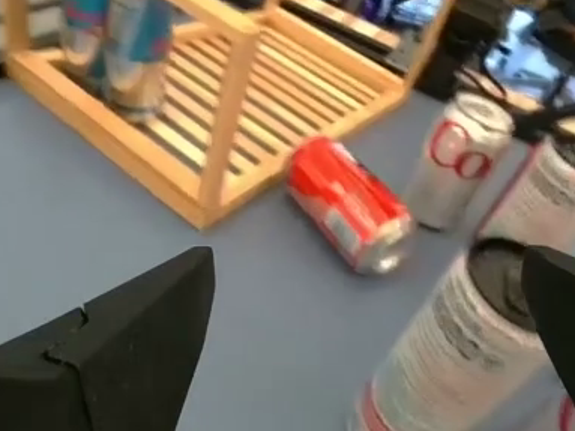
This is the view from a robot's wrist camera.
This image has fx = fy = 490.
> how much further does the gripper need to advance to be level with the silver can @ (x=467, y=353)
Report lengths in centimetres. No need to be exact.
Approx. 7 centimetres
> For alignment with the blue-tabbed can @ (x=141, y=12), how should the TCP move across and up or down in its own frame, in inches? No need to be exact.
Left: 6 inches and up: 2 inches
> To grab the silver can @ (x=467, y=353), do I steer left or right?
Right
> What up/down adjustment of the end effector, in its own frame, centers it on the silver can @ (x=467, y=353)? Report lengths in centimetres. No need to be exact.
Down: 8 centimetres
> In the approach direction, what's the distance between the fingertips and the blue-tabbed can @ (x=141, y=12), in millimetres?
Approx. 289 millimetres
